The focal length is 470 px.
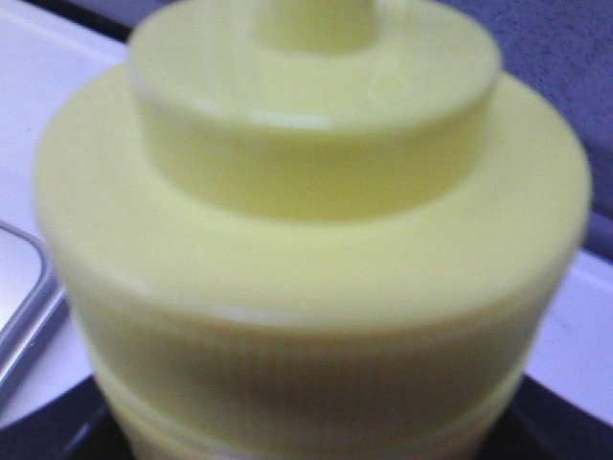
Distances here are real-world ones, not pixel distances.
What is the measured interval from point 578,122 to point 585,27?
0.303 feet

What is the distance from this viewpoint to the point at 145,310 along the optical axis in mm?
160

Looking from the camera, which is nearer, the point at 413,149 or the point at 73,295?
the point at 413,149

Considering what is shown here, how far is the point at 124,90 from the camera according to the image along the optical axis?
0.682 ft

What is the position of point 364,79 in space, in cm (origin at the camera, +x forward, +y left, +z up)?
(16.8, -1.9, 5.0)

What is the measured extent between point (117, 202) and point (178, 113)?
0.04m

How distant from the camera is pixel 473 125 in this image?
7.19 inches

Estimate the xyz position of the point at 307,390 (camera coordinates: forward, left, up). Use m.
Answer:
(0.108, 0.001, -0.039)

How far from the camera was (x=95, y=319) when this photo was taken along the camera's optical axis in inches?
5.95

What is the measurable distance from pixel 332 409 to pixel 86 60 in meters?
0.33

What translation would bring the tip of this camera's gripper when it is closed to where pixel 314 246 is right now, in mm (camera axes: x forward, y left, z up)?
(23, -1, 24)

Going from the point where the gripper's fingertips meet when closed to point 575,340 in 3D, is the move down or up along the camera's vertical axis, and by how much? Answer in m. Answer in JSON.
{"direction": "down", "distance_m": 0.047}

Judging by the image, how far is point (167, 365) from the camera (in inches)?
4.86

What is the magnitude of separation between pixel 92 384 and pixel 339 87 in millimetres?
120

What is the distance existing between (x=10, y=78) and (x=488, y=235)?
1.061ft

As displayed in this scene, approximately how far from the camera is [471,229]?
0.17 m

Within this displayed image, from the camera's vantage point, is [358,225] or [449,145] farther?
[449,145]

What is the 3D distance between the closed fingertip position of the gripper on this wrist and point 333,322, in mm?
8

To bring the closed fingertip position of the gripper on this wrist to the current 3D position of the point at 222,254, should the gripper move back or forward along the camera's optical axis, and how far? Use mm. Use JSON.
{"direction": "forward", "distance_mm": 22}

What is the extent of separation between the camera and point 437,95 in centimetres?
17.9

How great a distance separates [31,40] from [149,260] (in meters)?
0.28

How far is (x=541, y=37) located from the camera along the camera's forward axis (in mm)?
298

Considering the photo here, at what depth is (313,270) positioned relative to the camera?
13.2cm

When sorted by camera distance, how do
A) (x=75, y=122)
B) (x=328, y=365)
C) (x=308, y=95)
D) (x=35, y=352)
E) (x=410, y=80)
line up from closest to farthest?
1. (x=328, y=365)
2. (x=308, y=95)
3. (x=410, y=80)
4. (x=35, y=352)
5. (x=75, y=122)

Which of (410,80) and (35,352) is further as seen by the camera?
(35,352)

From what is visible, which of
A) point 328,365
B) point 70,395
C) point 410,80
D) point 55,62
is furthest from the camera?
point 55,62

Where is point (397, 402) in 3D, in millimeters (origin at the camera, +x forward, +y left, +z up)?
(77, -14, -30)
